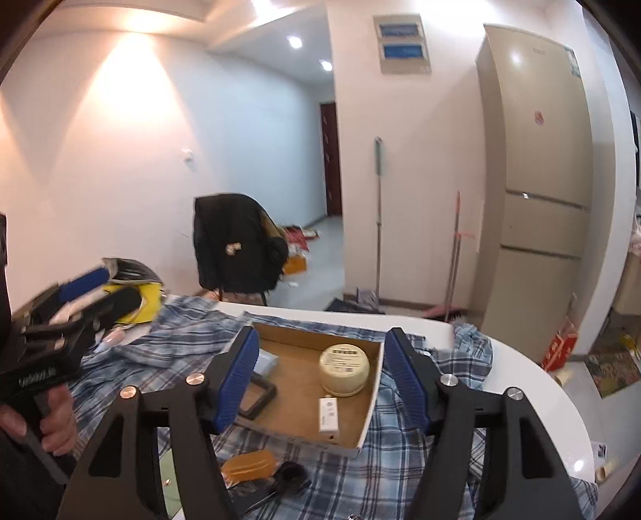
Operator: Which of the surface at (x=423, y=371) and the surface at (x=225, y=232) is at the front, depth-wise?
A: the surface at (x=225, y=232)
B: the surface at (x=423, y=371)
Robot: B
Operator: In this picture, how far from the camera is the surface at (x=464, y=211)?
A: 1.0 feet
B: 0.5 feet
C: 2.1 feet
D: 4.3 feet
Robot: D
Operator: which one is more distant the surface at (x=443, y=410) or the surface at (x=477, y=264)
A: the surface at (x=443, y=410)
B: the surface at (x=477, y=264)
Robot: B
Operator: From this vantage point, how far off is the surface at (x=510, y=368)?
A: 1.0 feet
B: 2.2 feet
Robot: A
